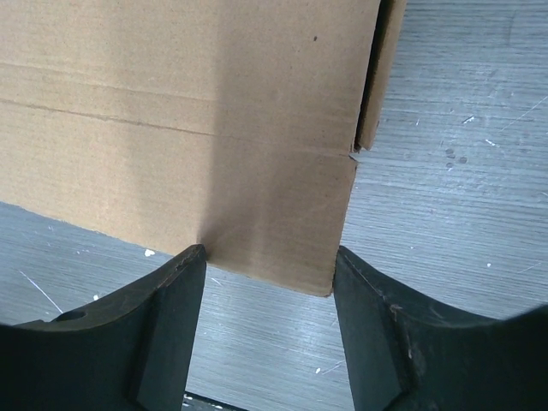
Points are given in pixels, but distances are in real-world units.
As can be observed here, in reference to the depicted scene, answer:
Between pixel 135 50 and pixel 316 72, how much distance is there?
7.1 centimetres

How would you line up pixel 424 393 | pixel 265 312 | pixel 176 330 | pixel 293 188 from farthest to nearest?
pixel 265 312
pixel 293 188
pixel 176 330
pixel 424 393

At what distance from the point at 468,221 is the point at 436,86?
84mm

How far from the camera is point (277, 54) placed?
0.11 metres

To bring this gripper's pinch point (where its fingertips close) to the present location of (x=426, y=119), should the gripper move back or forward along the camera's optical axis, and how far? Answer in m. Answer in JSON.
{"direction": "forward", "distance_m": 0.036}

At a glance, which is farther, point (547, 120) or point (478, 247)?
point (478, 247)

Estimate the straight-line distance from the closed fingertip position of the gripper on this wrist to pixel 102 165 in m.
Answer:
0.08

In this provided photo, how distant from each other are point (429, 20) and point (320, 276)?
5.39 inches

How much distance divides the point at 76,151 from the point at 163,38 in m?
0.07

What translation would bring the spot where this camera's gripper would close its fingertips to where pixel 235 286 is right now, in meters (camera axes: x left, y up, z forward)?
(0.026, -0.047, 0.134)

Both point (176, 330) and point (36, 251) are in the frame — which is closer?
point (176, 330)

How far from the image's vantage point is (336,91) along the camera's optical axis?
0.367ft

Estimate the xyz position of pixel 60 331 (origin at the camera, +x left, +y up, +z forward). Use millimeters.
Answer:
(31, -18, 49)

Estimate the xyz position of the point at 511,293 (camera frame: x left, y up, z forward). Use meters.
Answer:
(-0.159, -0.055, 0.218)

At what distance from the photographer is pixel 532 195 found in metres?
0.19

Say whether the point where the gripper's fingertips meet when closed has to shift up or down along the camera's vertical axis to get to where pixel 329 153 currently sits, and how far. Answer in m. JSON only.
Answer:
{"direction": "up", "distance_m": 0.038}

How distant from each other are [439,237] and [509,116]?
0.08 metres

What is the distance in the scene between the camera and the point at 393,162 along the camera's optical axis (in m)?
0.20

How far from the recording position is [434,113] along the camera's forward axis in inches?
7.19

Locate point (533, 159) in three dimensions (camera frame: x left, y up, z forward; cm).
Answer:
(-14.2, 2.7, 17.9)

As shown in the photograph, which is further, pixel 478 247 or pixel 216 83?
pixel 478 247

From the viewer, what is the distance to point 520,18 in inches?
6.10

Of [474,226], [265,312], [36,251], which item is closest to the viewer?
[474,226]

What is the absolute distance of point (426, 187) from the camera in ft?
0.66

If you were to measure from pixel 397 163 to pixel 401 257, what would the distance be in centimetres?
6.8

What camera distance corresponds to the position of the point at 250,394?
0.35 meters

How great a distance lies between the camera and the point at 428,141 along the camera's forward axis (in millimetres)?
190
